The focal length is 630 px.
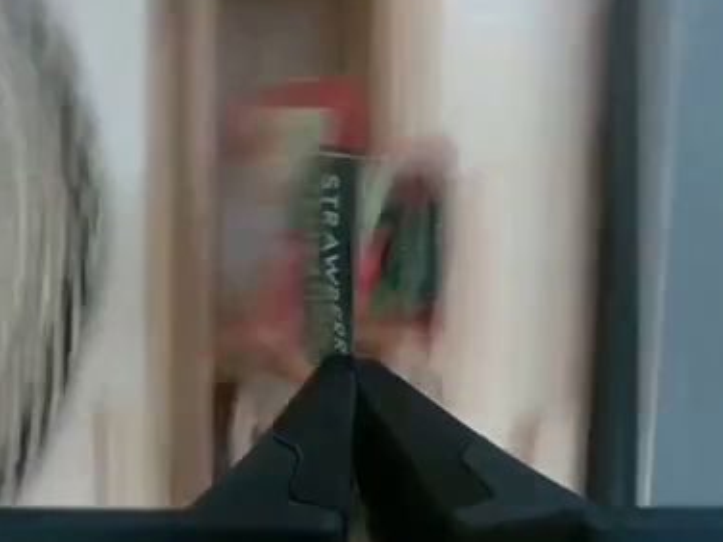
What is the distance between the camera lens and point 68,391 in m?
0.235

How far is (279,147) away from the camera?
261 millimetres

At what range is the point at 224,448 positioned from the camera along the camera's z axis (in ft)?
0.722

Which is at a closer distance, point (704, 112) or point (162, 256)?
point (162, 256)

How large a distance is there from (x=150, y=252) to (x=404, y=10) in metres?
0.161

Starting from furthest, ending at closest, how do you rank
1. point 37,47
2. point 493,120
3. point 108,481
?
point 493,120 > point 108,481 > point 37,47

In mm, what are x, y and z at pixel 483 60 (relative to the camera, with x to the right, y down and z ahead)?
(58, -102, 311)

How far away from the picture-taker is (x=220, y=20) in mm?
249

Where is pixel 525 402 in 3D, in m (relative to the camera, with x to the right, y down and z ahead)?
(0.083, 0.067, 0.331)

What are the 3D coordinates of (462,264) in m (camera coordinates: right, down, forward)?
(0.048, -0.003, 0.312)

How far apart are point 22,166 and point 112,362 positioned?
3.30 inches

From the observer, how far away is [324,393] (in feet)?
0.292

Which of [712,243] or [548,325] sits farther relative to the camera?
[712,243]

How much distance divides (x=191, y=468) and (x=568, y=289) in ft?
0.709

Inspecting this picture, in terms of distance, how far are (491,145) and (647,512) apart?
29.1 centimetres

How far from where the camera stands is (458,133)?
1.009ft

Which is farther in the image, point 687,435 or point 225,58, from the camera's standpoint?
point 687,435

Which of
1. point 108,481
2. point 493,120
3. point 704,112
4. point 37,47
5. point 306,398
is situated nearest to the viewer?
point 306,398

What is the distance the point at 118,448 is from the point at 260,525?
0.237 metres

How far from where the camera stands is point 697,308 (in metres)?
0.380

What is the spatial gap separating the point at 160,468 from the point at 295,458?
208 millimetres

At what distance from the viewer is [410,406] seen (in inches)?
3.37

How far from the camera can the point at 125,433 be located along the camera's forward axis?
24.6 centimetres
